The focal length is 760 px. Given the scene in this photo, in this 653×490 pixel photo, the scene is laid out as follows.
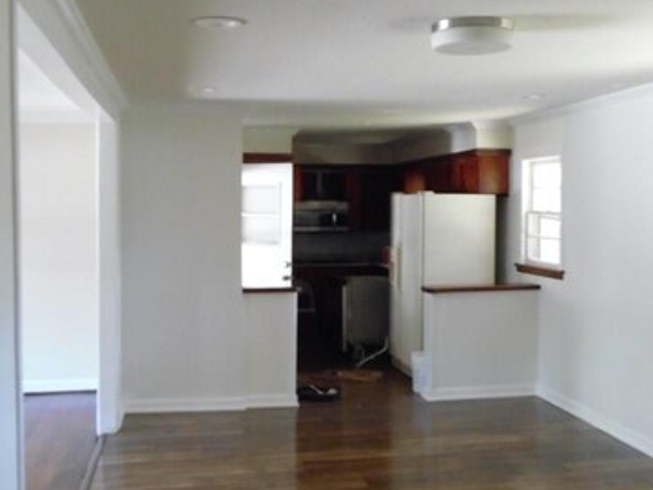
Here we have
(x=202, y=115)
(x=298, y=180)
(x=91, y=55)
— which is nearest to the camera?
(x=91, y=55)

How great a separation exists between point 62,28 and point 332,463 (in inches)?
115

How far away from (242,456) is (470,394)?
2.16 meters

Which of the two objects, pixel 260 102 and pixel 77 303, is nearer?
pixel 260 102

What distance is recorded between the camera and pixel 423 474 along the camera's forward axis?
4.35 meters

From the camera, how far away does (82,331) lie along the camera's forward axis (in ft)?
20.8

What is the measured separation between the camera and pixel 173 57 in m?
3.66

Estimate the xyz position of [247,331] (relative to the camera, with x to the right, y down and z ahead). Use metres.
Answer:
(-0.59, 0.65, 5.74)

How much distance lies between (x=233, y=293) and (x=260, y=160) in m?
1.97

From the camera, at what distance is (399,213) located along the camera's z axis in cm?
710

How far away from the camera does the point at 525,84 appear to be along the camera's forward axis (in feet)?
14.5

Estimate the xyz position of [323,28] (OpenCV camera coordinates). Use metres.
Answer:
(-0.01, -0.87, 3.01)

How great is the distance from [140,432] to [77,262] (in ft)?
5.93

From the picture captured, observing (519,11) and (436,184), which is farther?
(436,184)

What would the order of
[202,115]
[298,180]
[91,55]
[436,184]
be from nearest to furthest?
[91,55], [202,115], [436,184], [298,180]

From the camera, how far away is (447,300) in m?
6.00

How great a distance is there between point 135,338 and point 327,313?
11.6 ft

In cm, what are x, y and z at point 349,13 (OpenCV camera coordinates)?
(8, -86, 277)

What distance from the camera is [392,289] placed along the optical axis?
7.31 metres

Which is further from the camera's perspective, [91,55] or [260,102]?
[260,102]

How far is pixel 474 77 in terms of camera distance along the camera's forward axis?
4.14m

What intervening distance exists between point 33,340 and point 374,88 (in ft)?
11.9

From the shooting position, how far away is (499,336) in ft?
19.9
